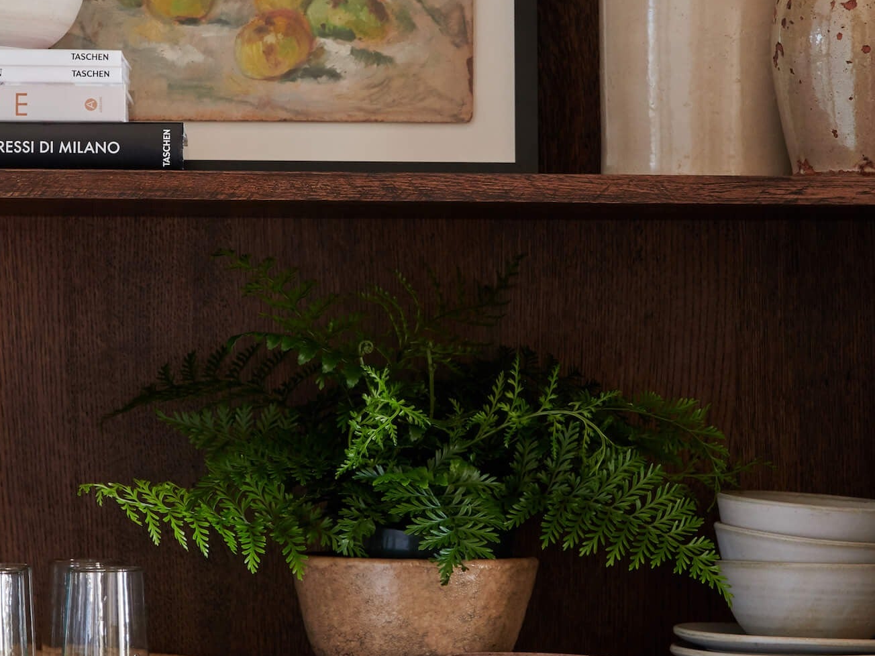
Depth of the stone footed planter from the viewer in centimeters? Roughly is fine. Just the number. Answer: 154
Estimate the camera's range to the surface at x=694, y=285. [centimeters] Roughly is fine. Just the number. Answer: 175
how far away is the surface at x=475, y=493 from the camera in this shot
[centimeters] Roughly is fine. Just the number. Answer: 155
Guess how far the cream stoneware jug located at x=692, y=13 is from the lens. [centimeters] Roughly is fine. Just the number. Answer: 163
The green fern plant — depth in centimeters? Roughly is fine. Just the number. Answer: 156
Give me the depth of the surface at x=851, y=8. [centimeters] Roughly is fine. Just the number. Answer: 155
